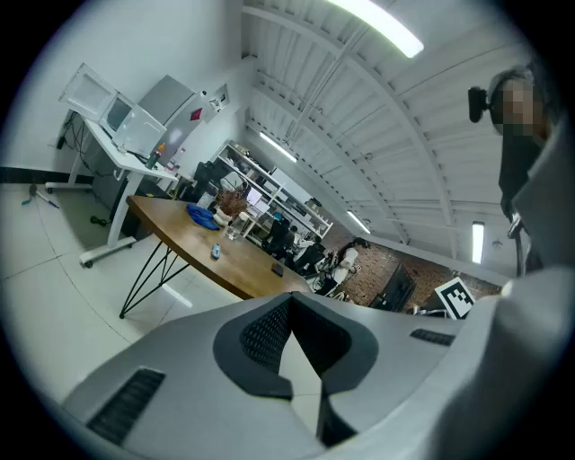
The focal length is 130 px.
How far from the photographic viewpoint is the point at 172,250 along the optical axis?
352 millimetres

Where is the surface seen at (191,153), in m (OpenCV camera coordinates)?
(-1.932, -1.533, 2.156)

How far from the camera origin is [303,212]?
14.444 ft

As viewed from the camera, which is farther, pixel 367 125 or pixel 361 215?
pixel 361 215

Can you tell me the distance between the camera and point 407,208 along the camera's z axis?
258.3 centimetres

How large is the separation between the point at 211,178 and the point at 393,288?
4.281 metres

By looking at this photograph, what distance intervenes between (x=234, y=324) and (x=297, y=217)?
4.311 m

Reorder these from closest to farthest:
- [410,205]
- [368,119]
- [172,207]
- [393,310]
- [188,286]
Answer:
[172,207]
[188,286]
[368,119]
[393,310]
[410,205]

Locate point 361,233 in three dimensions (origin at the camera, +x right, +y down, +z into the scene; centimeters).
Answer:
(282.5, 12.5, 491.4)

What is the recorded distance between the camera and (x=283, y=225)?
118.66 inches

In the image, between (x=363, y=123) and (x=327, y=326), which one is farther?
(x=363, y=123)

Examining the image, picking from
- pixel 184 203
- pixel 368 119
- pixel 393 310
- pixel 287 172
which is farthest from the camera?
pixel 287 172

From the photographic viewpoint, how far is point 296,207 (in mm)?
4394

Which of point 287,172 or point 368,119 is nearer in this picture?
point 368,119

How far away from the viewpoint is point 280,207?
13.874ft

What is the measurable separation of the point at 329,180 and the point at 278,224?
2.289m

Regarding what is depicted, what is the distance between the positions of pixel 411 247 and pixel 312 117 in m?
4.490

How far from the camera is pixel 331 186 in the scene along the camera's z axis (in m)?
4.273

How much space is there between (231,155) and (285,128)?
172.3cm

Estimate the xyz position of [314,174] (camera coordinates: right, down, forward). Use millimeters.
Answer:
(824, -1755, 4092)

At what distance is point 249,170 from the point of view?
3874mm

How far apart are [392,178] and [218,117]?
3624 millimetres

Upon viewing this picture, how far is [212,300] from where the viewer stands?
110.6 cm
